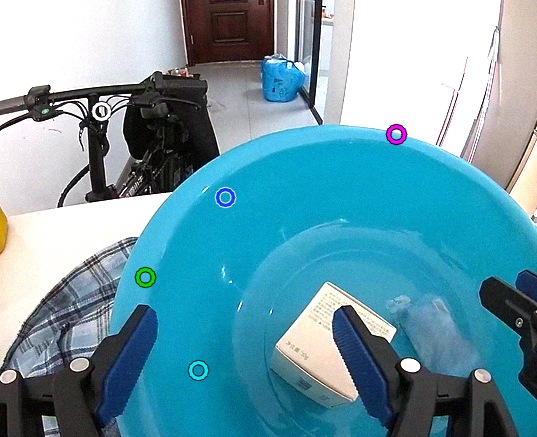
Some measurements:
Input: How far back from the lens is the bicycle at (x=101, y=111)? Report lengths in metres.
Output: ~0.481 meters
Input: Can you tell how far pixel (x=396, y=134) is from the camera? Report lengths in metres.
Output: ~0.249 meters
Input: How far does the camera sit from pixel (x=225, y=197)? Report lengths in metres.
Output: ~0.197 meters
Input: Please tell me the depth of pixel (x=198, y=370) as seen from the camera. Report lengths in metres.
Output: ~0.141 meters
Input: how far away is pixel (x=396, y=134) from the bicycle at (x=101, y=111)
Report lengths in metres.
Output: ~0.555 meters
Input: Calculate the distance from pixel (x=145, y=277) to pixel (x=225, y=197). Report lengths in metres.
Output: ~0.084 meters
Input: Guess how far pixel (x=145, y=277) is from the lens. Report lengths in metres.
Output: ~0.136 meters
